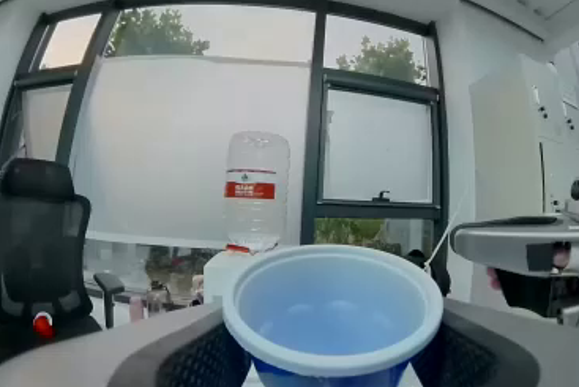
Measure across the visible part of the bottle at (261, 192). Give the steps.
Real size ≈ 21.8 cm
Opposite edges: (224, 190), (286, 194)
Apparent size = √((286 - 224)² + (194 - 190)²) = 62 px
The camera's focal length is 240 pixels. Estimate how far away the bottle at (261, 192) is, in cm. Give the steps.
Distance = focal length × real size / apparent size = 240 × 21.8 / 62 = 84.4 cm
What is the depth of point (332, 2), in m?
1.50
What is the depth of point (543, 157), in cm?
84.1
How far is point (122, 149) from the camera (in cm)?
121.5
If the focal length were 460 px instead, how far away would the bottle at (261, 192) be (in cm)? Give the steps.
Distance = focal length × real size / apparent size = 460 × 21.8 / 62 = 161.7 cm
